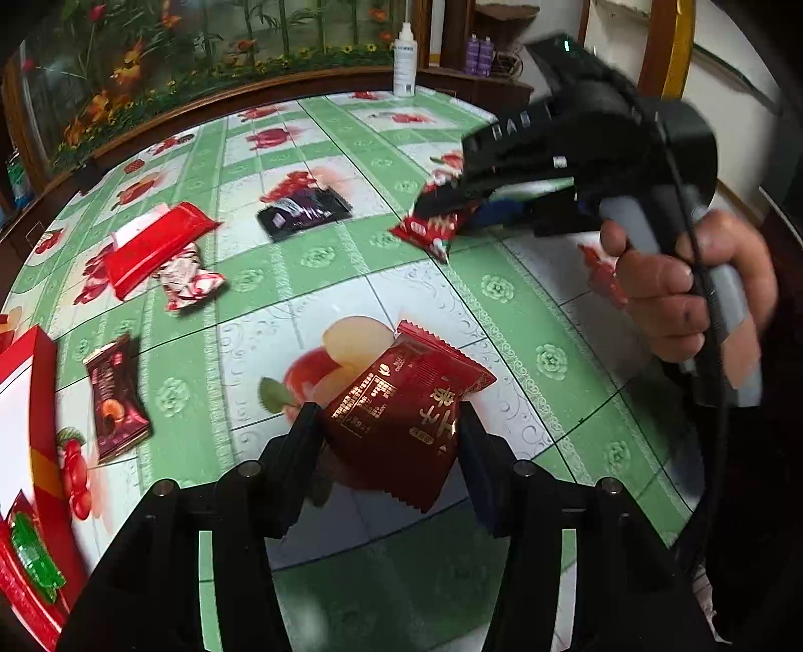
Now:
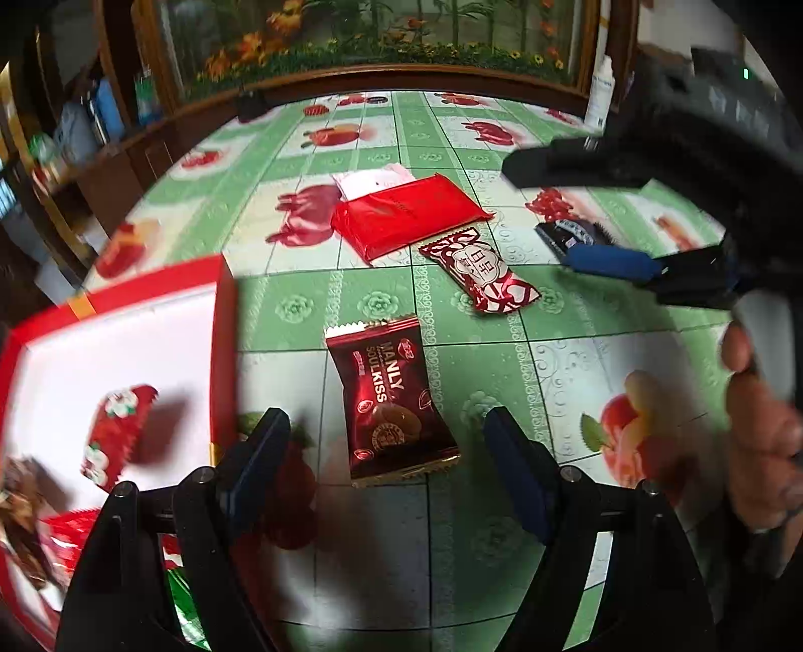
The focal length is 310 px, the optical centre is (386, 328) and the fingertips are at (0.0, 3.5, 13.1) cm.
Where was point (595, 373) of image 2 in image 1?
[284, 335]
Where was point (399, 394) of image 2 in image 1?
[112, 392]
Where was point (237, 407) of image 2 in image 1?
[55, 429]
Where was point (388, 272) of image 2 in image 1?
[132, 302]
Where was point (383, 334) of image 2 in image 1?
[107, 352]
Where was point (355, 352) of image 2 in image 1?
[94, 369]
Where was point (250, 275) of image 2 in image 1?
[62, 334]
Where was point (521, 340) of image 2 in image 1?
[211, 325]
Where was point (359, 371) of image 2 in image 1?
[95, 382]
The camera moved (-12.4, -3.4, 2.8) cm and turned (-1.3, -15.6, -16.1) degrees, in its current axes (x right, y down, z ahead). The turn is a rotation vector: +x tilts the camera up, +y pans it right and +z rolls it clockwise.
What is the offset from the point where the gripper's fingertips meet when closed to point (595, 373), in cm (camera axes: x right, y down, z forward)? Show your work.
Match in image 1: (284, 335)
Lens distortion: too large to triangulate
Estimated depth: about 14.1 cm
Right of the camera: about 11.5 cm
Down from the camera: about 2.5 cm
Offset = (right, down, depth) - fingertips = (11.5, 2.5, 14.1) - (0.0, 3.5, 13.1) = (11.5, -1.0, 1.0) cm
Between the fingers? no
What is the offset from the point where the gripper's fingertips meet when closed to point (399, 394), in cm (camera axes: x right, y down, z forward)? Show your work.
Match in image 1: (112, 392)
Lens distortion: too large to triangulate
Estimated depth: about 12.9 cm
Right of the camera = (x - centre x) * depth / focal length = (399 - 386) * 12.9 / 310 = 0.5 cm
Down from the camera = (y - centre y) * depth / focal length = (394 - 328) * 12.9 / 310 = 2.7 cm
Offset = (right, down, depth) - fingertips = (0.5, 2.7, 12.9) - (0.0, 3.5, 13.1) = (0.5, -0.8, -0.2) cm
Between the fingers? yes
